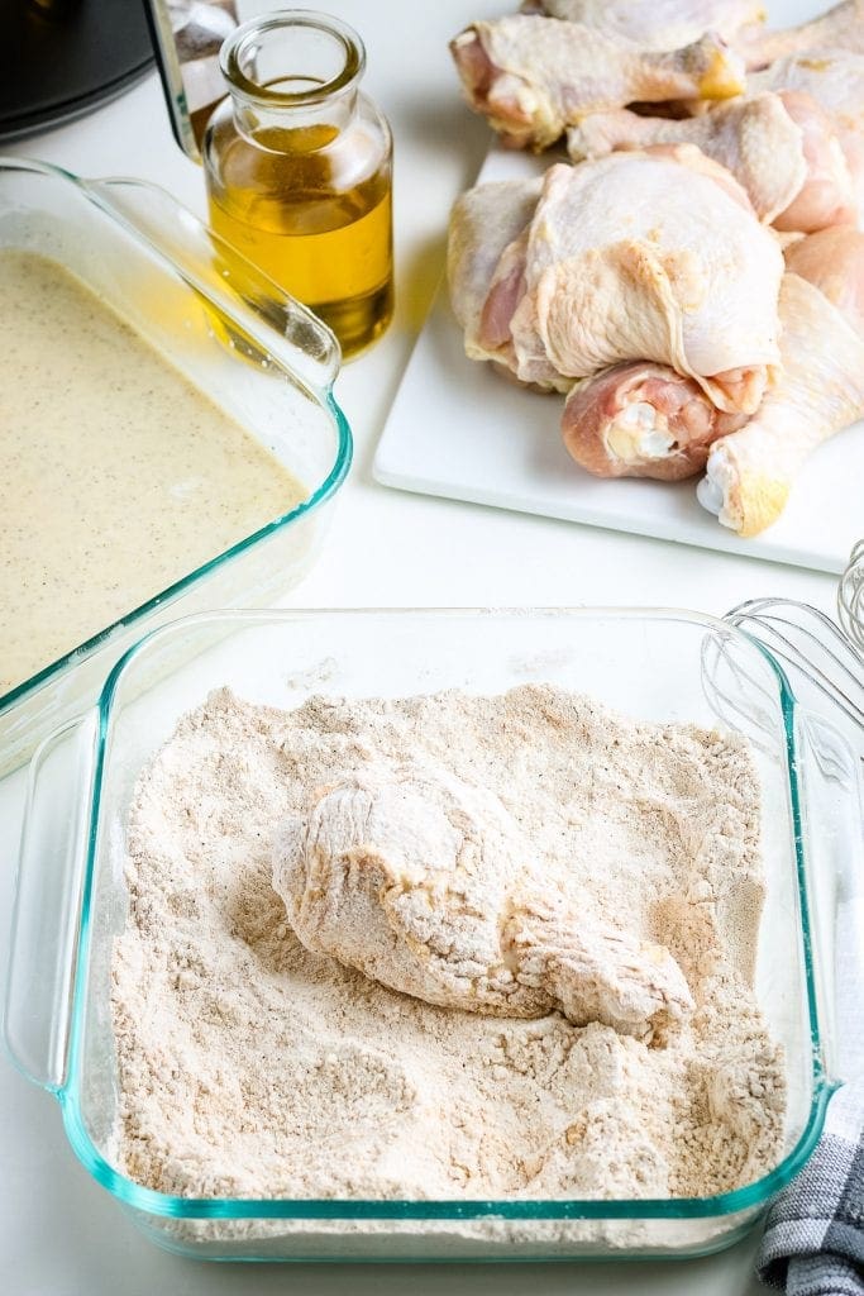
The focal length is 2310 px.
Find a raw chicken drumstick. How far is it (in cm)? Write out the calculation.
Location: (461, 908)
Endpoints: (285, 822), (686, 1013)
Size in the image = √((686 − 285)² + (1013 − 822)²) = 444 px
Actual size ≈ 13.2 cm
Depth = focal length × actual size ÷ size in the image = 2310 × 13.2 ÷ 444 = 68.7 cm
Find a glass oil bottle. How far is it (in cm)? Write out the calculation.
Location: (305, 170)
Endpoints: (271, 14), (348, 355)
Size in the image = √((348 − 271)² + (355 − 14)²) = 350 px
Actual size ≈ 12.9 cm
Depth = focal length × actual size ÷ size in the image = 2310 × 12.9 ÷ 350 = 85.1 cm
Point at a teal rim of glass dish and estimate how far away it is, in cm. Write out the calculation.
Location: (447, 1204)
Endpoints: (58, 1087), (816, 1029)
Size in the image = √((816 − 58)² + (1087 − 1029)²) = 760 px
Actual size ≈ 20.8 cm
Depth = focal length × actual size ÷ size in the image = 2310 × 20.8 ÷ 760 = 63.2 cm
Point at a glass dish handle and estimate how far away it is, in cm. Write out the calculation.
Location: (224, 277)
Endpoints: (79, 181), (335, 373)
Size in the image = √((335 − 79)² + (373 − 181)²) = 320 px
Actual size ≈ 12.1 cm
Depth = focal length × actual size ÷ size in the image = 2310 × 12.1 ÷ 320 = 87.3 cm
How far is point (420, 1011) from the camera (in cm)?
69.5
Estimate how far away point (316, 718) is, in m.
0.76
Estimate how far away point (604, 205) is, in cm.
85.2
